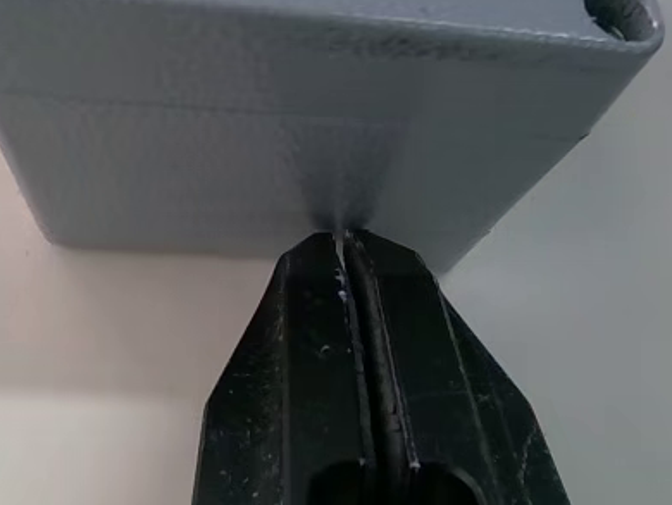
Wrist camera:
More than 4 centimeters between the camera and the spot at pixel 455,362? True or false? true
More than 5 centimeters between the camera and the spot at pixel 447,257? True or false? true
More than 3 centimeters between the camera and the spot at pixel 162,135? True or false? true
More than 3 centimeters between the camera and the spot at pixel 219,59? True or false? true
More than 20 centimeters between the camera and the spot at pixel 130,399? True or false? false
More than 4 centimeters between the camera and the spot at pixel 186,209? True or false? true
